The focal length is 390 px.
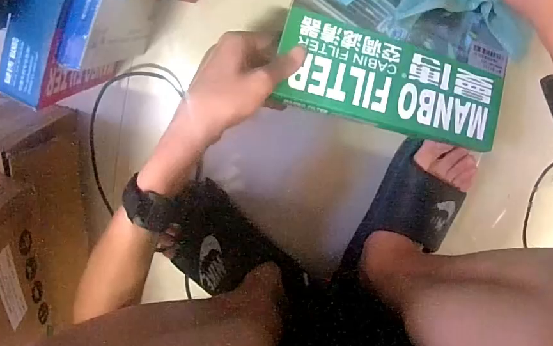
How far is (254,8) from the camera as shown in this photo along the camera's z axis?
1.459 feet

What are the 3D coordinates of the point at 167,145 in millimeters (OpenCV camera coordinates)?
(-90, -20, 313)

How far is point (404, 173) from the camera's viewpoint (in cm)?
49.4

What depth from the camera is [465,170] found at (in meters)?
0.471

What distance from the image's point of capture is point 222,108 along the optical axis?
0.310m

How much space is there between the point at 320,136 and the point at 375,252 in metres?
0.165

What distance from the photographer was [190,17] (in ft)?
1.498

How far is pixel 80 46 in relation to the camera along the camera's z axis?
1.001 ft

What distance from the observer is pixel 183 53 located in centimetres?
46.6

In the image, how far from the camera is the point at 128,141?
0.518 meters

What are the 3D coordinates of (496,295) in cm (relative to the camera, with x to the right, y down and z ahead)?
(12.4, 7.7, 19.8)

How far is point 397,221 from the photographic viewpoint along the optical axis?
1.635 feet

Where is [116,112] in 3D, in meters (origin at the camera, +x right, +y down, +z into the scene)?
(-0.221, -0.074, 0.501)
